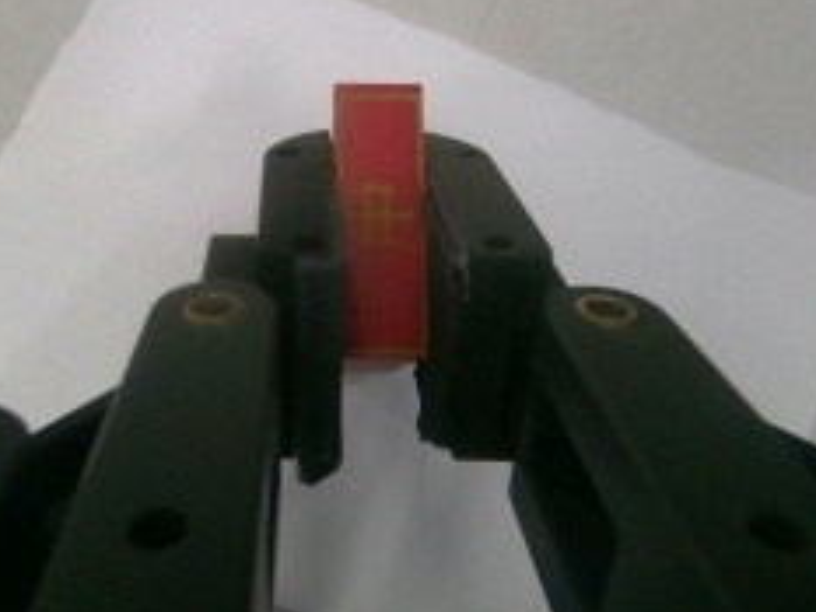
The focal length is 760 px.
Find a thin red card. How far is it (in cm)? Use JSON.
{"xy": [379, 110], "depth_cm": 10.5}
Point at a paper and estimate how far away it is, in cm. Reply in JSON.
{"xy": [208, 50], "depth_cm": 13.6}
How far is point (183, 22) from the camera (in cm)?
13.7
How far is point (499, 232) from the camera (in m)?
0.088
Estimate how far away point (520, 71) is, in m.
0.140
